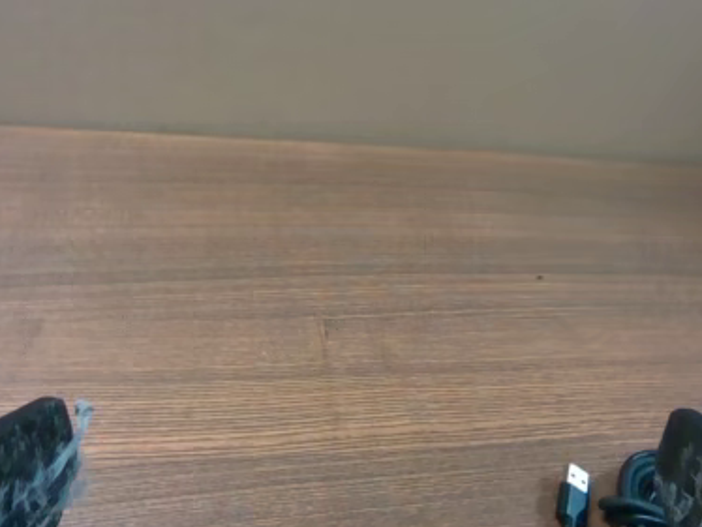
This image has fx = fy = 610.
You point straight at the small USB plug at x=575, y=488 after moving 9.7 cm right and 17.1 cm down.
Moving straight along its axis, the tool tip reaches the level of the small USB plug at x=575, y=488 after 13.3 cm.
